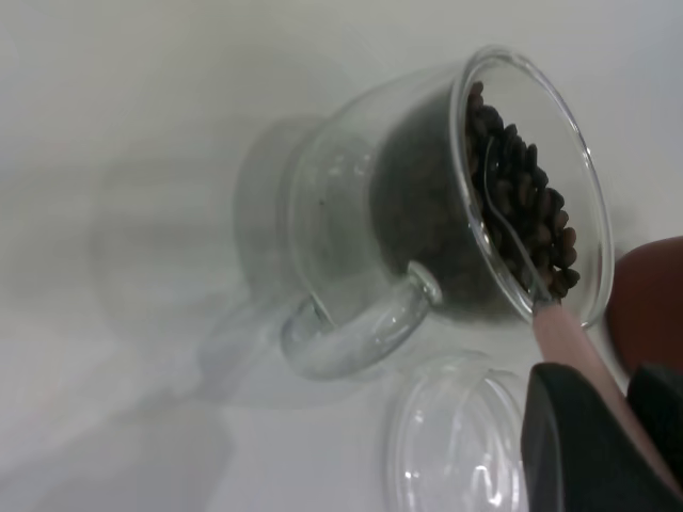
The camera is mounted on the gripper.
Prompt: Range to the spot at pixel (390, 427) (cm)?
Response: 24.3

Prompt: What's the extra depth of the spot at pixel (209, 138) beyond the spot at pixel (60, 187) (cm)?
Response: 3.9

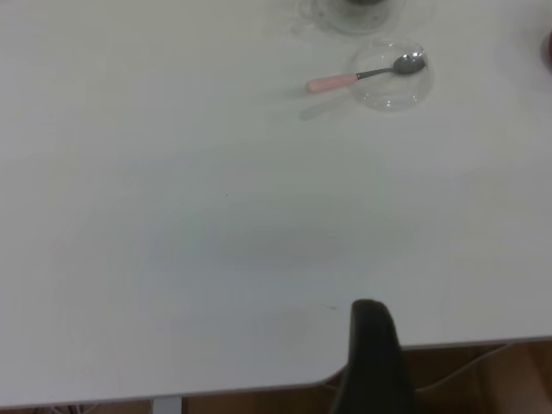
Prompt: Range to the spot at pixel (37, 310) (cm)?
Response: 47.1

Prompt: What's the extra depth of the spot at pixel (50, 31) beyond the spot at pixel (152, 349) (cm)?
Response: 15.8

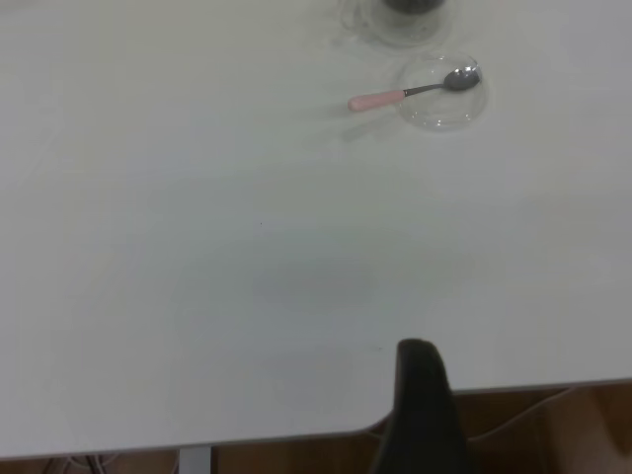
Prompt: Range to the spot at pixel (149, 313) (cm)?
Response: 48.2

